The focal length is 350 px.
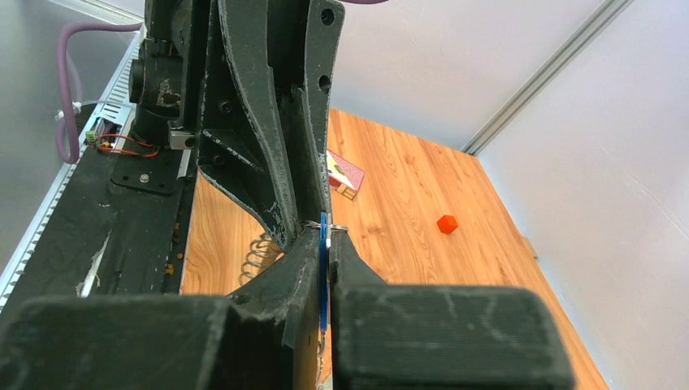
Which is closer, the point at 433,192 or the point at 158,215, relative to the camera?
the point at 158,215

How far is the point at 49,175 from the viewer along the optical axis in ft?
1.25

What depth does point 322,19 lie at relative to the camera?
0.557 feet

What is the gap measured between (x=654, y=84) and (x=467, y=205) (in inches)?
15.75

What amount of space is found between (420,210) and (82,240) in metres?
0.52

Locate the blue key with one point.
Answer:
(324,256)

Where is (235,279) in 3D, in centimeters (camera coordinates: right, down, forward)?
(-12.4, 10.1, 40.7)

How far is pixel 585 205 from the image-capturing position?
0.70 metres

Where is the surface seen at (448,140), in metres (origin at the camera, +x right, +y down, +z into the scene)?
(0.300, -0.146, 0.968)

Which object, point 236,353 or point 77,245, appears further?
point 77,245

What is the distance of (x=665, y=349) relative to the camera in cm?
55.2

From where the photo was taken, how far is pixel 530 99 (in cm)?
86.7

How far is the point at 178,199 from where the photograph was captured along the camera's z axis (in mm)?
437

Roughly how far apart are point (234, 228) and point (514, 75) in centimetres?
75.9

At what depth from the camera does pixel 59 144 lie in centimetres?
40.1

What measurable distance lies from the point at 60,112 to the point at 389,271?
487 mm

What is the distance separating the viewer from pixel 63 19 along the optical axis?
21.60 inches
